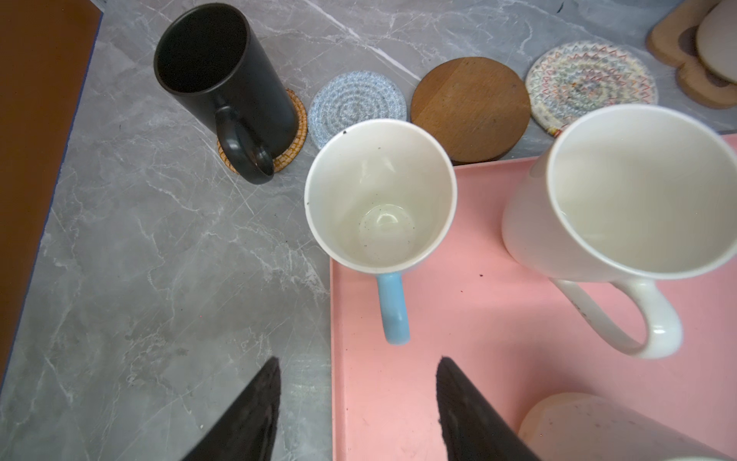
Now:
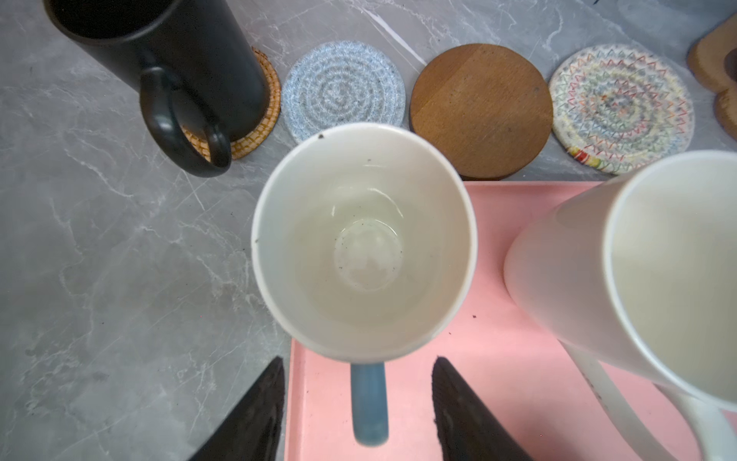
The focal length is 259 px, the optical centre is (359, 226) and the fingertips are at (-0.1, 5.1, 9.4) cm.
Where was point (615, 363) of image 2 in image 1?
[585, 278]
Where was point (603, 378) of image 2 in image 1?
[587, 301]
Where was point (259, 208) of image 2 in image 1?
[306, 194]
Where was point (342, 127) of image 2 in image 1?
[358, 124]
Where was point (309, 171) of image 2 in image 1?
[337, 161]
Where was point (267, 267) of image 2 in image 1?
[317, 237]
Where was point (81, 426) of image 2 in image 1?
[169, 392]
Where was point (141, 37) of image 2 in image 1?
[220, 86]
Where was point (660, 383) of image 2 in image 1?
[613, 278]
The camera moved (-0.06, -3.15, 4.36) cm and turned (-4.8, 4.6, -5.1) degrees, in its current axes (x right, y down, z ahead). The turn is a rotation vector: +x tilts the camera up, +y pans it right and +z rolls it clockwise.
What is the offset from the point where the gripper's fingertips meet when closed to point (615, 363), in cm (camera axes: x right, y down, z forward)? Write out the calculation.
Same point in image 1: (585, 278)
Lens distortion: small
With the camera's turn undone = (585, 278) rotated by (4.8, -4.6, 5.1) degrees = (544, 271)
Disparity in y = 271 - 363 = -92 px
Pixels from centre = 271 - 226 = 45 px
Depth = (focal length * move down - pixels from centre * move ahead) / disparity = (259 * (-3.15) - 45 * 4.36) / (-92) = (-815.85 - 196.2) / (-92) = -1012.05 / (-92) = 11.0 cm
Right of the camera ~ 10.9 cm
Down from the camera ~ 5.5 cm
From the fingertips = (right, down, depth) - fingertips = (10.9, 5.5, 11.0) - (-0.1, 5.1, 9.4) = (11.0, 0.4, 1.6) cm
Between the fingers? no
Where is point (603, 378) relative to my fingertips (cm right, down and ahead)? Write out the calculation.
Same point in image 1: (587, 301)
Lens distortion: small
With the camera's turn undone = (587, 301) rotated by (4.8, -4.6, 5.1) degrees = (542, 291)
Disparity in y = 291 - 378 = -87 px
Pixels from centre = 291 - 226 = 65 px
Depth = (focal length * move down - pixels from centre * move ahead) / disparity = (259 * (-3.15) - 65 * 4.36) / (-87) = (-815.85 - 283.4) / (-87) = -1099.25 / (-87) = 12.6 cm
Right of the camera ~ 11.9 cm
Down from the camera ~ 7.0 cm
From the fingertips = (right, down, depth) - fingertips = (11.9, 7.0, 12.6) - (-0.1, 5.1, 9.4) = (12.0, 1.9, 3.2) cm
Between the fingers? no
